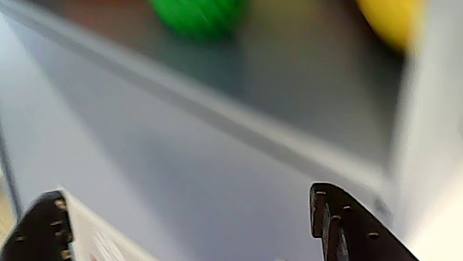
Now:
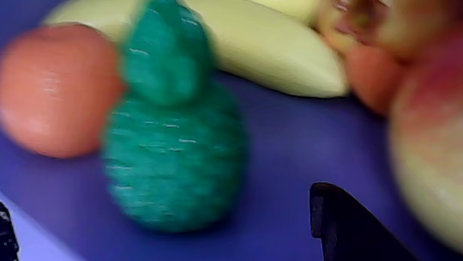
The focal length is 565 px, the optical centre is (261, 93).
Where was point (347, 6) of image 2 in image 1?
out of view
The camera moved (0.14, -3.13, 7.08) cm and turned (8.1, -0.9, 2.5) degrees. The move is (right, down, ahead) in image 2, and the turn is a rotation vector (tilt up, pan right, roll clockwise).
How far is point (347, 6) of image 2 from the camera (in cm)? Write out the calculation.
Match in image 1: out of view, so can't triangulate
Depth: about 23.5 cm
